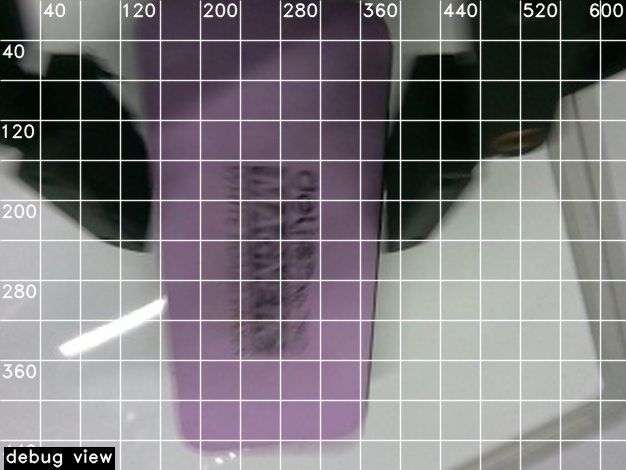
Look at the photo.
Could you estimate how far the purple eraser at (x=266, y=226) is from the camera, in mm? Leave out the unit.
81
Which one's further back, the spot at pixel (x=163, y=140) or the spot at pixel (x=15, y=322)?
spot at pixel (x=15, y=322)
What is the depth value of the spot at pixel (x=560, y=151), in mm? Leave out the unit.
131
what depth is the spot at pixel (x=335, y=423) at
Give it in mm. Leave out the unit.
94
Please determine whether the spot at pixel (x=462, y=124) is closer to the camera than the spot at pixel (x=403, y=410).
yes
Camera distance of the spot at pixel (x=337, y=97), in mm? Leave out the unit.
76
